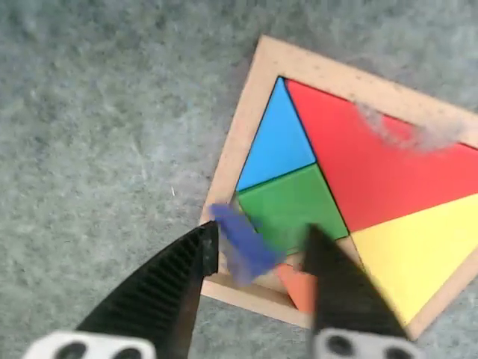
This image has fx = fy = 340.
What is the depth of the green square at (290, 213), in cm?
14.1
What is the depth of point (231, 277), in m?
0.17
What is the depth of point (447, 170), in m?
0.12
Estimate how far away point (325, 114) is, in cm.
11.9
